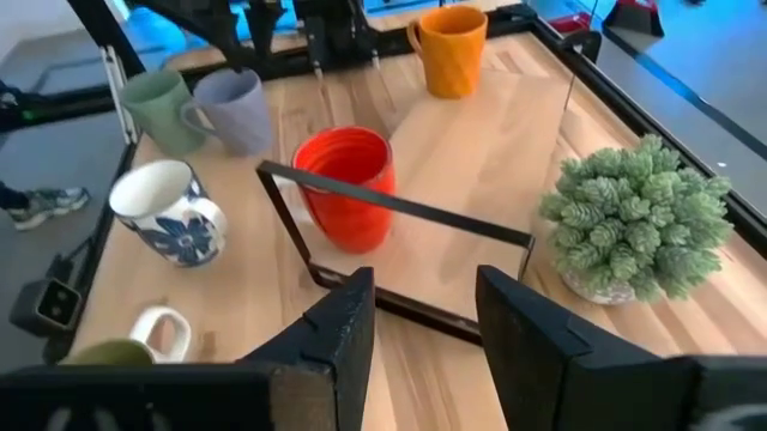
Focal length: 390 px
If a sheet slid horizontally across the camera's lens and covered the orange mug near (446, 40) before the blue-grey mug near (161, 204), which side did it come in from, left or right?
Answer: Right
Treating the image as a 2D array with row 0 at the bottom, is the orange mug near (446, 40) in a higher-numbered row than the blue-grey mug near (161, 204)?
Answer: Yes
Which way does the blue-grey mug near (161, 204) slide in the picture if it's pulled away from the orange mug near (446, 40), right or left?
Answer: Left
